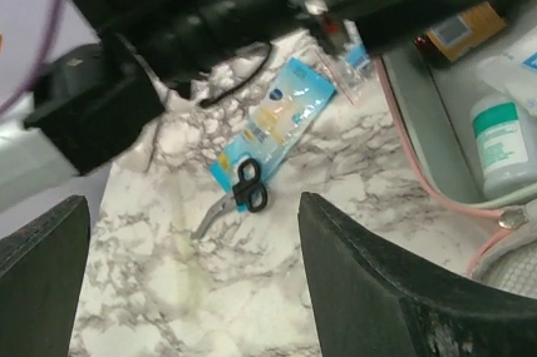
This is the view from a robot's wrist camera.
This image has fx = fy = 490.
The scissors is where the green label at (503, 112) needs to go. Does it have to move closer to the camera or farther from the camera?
Farther.
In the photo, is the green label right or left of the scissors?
Right.
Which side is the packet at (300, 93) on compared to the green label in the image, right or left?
Left.
